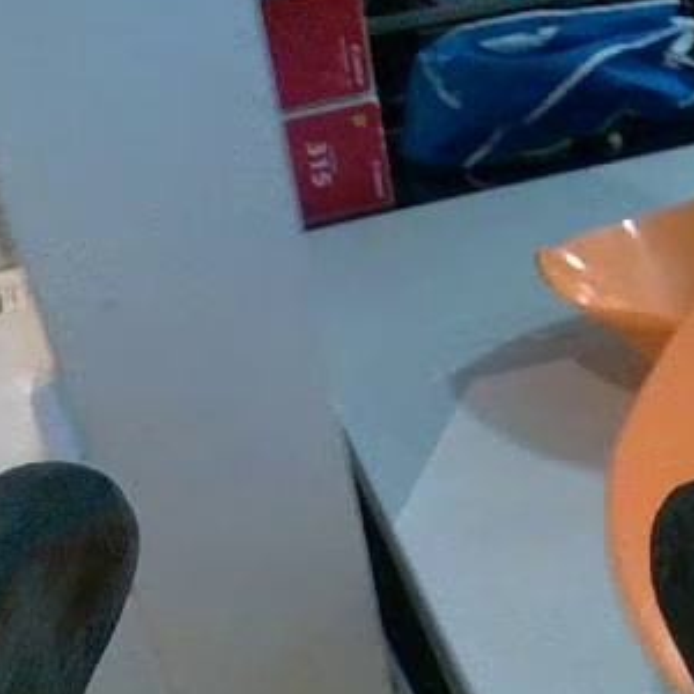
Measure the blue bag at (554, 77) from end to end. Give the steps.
True size ≈ 29.3 cm
Opposite edges: (404, 107), (686, 51)
Size in the image = √((686 − 404)² + (107 − 51)²) = 288 px
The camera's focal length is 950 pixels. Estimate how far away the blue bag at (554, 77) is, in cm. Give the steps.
Depth = focal length × true size ÷ size in the image = 950 × 29.3 ÷ 288 = 96.6 cm
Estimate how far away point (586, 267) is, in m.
0.536
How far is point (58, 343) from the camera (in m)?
0.329
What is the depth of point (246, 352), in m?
0.340
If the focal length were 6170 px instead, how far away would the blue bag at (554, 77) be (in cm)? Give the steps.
Depth = focal length × true size ÷ size in the image = 6170 × 29.3 ÷ 288 = 627.7 cm
